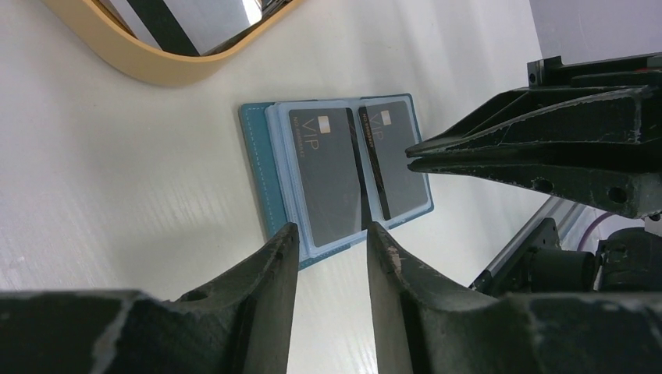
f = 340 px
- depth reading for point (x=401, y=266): 0.093 m.
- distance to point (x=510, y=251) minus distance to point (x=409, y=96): 0.097 m.
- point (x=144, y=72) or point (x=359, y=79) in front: Point (x=144, y=72).
